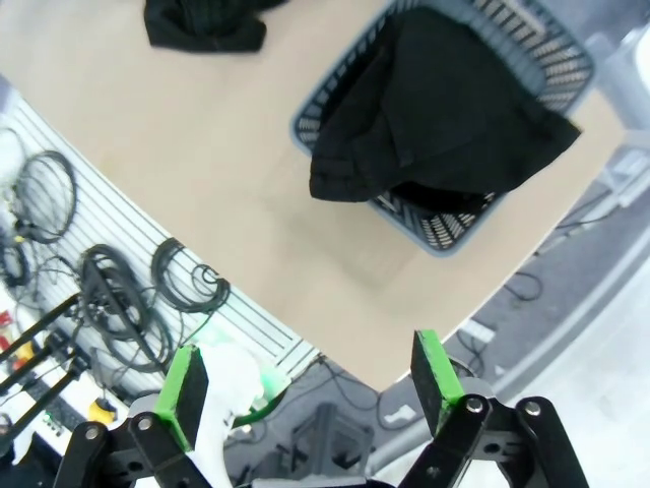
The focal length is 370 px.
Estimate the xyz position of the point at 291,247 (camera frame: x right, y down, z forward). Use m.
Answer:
(-0.048, -0.005, 0.538)

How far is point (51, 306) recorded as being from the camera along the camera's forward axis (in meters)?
0.832

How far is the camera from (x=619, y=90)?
1.038m

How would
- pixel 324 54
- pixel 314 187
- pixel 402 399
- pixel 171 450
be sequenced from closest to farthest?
pixel 171 450 < pixel 314 187 < pixel 324 54 < pixel 402 399

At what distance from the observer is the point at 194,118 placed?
1.627ft

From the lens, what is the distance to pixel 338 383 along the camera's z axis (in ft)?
5.654

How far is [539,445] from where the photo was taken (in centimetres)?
7.6

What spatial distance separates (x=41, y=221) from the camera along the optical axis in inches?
29.93

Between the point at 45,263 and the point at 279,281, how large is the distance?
0.718 meters

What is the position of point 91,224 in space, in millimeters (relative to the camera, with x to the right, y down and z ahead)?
(-545, -63, 744)

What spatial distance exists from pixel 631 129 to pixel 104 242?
1.890 metres

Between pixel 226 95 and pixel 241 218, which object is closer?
pixel 226 95

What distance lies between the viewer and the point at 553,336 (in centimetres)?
146.7

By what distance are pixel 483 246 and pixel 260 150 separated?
13.57 inches

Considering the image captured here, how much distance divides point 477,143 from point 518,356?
1.555m

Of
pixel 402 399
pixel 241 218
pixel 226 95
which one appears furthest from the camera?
pixel 402 399

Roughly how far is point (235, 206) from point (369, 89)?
0.915ft

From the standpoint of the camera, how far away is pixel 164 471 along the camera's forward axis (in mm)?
85

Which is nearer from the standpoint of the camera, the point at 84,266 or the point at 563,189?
the point at 563,189

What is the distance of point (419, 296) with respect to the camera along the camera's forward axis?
535 mm

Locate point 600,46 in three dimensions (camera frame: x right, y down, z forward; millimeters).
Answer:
(1025, -761, 936)

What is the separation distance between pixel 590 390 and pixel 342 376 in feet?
3.733

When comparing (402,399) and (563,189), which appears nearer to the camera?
(563,189)
